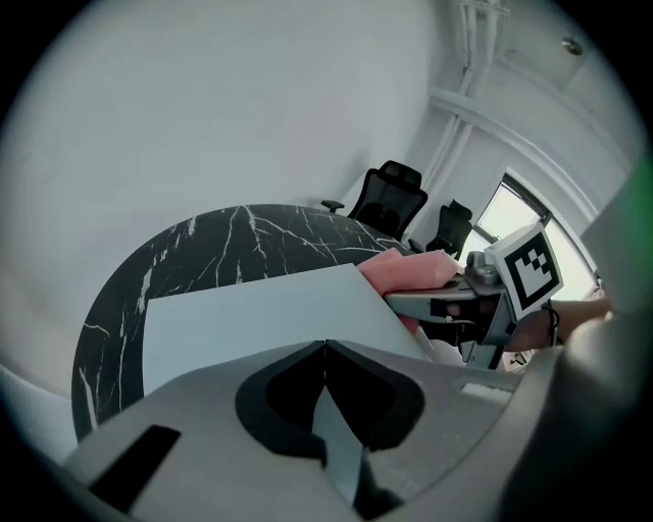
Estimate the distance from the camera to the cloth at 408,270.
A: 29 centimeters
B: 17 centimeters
B: 17 centimeters
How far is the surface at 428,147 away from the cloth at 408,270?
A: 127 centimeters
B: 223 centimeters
B: 223 centimeters
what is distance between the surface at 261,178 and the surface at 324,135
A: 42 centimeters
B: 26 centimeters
A: 42 centimeters
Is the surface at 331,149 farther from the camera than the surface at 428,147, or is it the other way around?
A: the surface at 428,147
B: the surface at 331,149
A: the surface at 428,147
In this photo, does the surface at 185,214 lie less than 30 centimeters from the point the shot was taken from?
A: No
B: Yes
A: No
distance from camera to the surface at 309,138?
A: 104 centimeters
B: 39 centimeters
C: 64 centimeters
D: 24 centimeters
C: 64 centimeters
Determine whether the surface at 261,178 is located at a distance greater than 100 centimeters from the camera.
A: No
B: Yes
A: No
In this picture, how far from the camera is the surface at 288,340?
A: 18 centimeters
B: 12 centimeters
B: 12 centimeters
